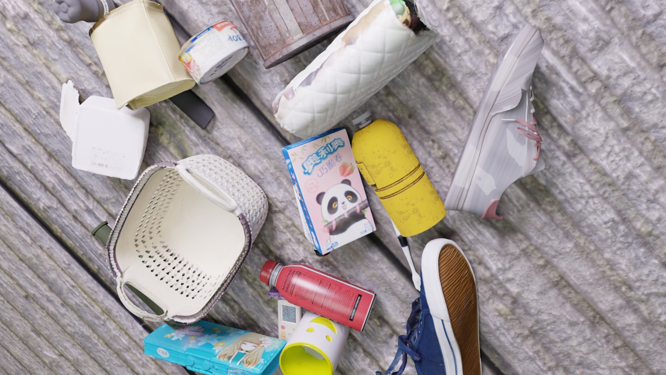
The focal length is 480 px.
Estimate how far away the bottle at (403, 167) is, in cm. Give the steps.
Opposite edges: (360, 115), (428, 229)
Actual size ≈ 17.3 cm
Size in the image = √((428 − 360)² + (229 − 115)²) = 133 px
Distance = focal length × actual size ÷ size in the image = 480 × 17.3 ÷ 133 = 62.4 cm
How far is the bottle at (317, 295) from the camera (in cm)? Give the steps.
Opposite edges: (261, 269), (370, 312)
Actual size ≈ 17.8 cm
Size in the image = √((370 − 261)² + (312 − 269)²) = 117 px
Distance = focal length × actual size ÷ size in the image = 480 × 17.8 ÷ 117 = 73.0 cm
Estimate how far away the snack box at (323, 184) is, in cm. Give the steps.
Opposite edges: (312, 136), (344, 244)
Actual size ≈ 15.4 cm
Size in the image = √((344 − 312)² + (244 − 136)²) = 113 px
Distance = focal length × actual size ÷ size in the image = 480 × 15.4 ÷ 113 = 65.4 cm
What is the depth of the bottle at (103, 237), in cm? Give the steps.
Opposite edges: (95, 228), (180, 328)
Actual size ≈ 22.2 cm
Size in the image = √((180 − 95)² + (328 − 228)²) = 131 px
Distance = focal length × actual size ÷ size in the image = 480 × 22.2 ÷ 131 = 81.3 cm
